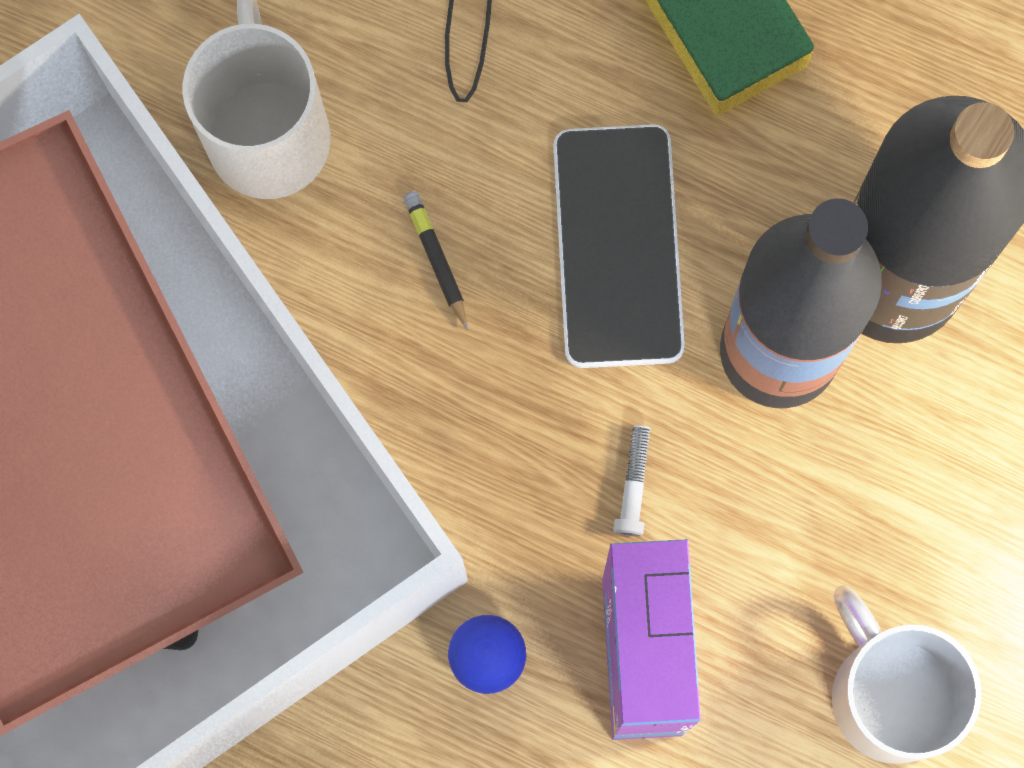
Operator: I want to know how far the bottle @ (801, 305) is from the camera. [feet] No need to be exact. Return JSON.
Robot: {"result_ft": 4}
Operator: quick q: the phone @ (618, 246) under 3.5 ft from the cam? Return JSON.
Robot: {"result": false}
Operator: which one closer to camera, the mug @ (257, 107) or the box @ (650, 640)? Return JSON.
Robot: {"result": "box"}
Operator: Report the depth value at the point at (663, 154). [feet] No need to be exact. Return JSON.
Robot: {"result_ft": 5}
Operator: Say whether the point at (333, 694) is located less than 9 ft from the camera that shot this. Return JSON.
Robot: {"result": true}
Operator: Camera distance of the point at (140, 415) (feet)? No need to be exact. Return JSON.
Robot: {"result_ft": 5}
